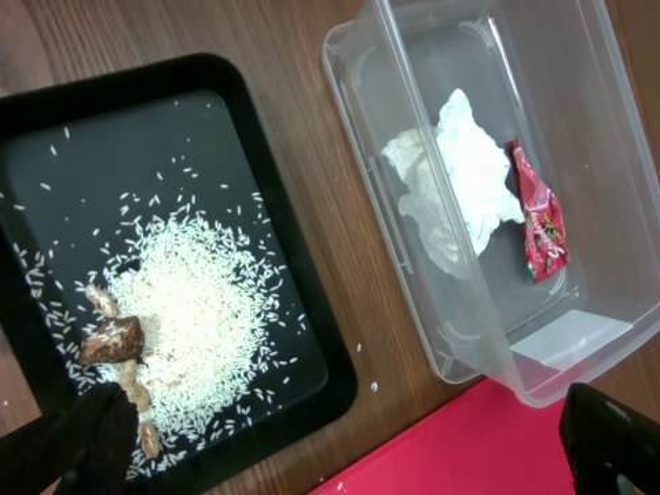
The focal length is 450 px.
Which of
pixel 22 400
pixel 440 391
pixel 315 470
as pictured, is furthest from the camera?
pixel 440 391

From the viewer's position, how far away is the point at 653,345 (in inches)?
18.96

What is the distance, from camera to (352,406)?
1.210ft

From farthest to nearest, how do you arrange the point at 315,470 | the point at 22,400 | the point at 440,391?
the point at 440,391 > the point at 315,470 > the point at 22,400

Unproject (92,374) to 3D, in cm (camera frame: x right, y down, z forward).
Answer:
(-16.2, 8.7, 30.9)

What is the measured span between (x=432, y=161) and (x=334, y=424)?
224mm

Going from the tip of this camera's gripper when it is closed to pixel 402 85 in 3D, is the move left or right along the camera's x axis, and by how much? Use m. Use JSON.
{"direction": "right", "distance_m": 0.042}

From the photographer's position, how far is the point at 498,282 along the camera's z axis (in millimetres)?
414

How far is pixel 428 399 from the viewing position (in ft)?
1.279

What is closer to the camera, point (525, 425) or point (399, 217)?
point (399, 217)

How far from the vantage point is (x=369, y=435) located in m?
0.372

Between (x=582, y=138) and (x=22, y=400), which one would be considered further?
(x=582, y=138)

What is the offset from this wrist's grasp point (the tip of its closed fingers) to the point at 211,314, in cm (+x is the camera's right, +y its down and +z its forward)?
(-9.0, 1.5, 23.7)

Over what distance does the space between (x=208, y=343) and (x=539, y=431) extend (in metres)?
0.327

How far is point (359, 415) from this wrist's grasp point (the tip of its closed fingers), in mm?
296

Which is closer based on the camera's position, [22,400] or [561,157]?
[22,400]

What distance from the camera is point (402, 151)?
360mm

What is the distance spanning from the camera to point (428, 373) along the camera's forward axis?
391 mm

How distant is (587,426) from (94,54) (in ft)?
1.164

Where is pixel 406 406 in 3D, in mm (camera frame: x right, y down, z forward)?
(66, 138, 384)

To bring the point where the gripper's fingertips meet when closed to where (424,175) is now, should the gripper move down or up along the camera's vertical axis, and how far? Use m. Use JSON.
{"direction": "up", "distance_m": 0.087}

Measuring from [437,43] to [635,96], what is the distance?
25.2 cm

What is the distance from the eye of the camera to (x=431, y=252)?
0.377m

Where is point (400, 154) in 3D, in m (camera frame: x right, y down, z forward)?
(0.058, -0.076, 0.362)

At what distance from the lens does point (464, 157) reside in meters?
0.367

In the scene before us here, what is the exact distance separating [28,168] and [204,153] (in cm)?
11.3

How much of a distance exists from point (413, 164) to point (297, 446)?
9.46 inches
